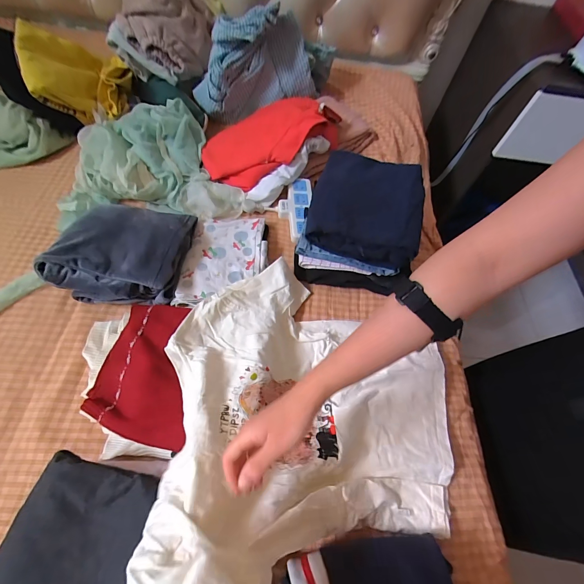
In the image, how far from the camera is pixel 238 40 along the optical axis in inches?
28.71

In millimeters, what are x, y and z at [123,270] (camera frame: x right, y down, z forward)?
(-297, -38, 539)

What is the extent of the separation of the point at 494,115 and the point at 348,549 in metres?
1.128

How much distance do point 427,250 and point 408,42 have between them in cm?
80.3

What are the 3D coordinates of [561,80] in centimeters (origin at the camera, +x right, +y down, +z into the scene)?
(66.9, -52.5, 75.8)

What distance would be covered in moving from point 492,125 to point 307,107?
1.889ft

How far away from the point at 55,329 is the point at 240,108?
715 millimetres

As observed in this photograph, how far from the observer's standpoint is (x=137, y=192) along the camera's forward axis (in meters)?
0.662

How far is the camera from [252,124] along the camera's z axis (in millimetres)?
791

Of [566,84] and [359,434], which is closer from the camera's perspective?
[359,434]

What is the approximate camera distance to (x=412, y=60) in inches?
43.19

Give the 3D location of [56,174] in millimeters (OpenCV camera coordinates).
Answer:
(-558, -278, 725)

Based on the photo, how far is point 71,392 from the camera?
50.8cm

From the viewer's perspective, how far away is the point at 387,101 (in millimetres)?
1001

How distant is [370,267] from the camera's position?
23.79 inches

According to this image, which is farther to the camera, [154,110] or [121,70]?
[121,70]

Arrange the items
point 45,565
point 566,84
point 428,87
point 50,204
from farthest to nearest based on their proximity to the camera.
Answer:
point 428,87 > point 566,84 > point 50,204 > point 45,565

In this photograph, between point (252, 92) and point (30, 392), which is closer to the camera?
point (30, 392)

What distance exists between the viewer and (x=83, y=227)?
545 mm

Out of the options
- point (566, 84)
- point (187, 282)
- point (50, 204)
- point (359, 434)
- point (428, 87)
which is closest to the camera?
point (359, 434)

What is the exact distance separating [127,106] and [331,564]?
1049 mm

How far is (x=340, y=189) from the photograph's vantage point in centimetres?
60.9

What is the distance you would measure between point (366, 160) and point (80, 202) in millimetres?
629
